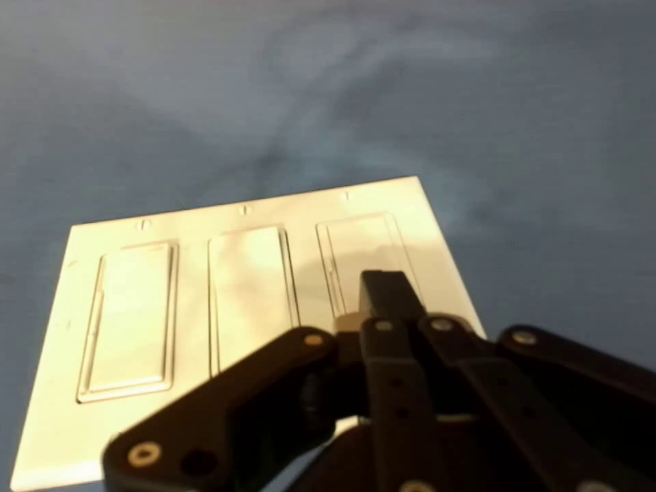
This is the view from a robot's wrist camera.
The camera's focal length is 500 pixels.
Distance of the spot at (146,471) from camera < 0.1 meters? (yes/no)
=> yes
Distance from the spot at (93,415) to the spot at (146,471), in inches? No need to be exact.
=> Close to 4 inches.
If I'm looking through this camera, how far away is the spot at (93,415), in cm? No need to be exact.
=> Its depth is about 16 centimeters.
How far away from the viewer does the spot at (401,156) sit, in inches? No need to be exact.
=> 10 inches.
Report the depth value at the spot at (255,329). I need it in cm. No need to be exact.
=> Looks like 18 centimeters.
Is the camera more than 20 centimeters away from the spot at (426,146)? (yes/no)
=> yes
